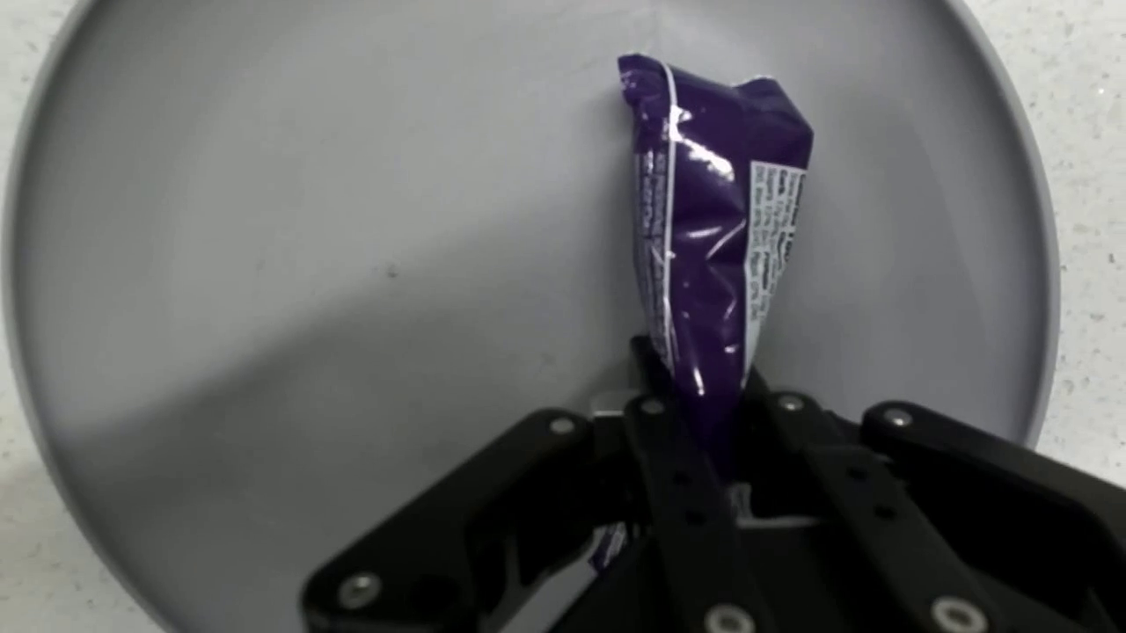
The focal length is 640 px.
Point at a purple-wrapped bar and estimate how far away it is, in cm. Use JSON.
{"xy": [707, 210], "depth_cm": 13.3}
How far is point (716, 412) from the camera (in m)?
0.136
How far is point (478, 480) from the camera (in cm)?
10.3
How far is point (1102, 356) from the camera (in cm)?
17.3
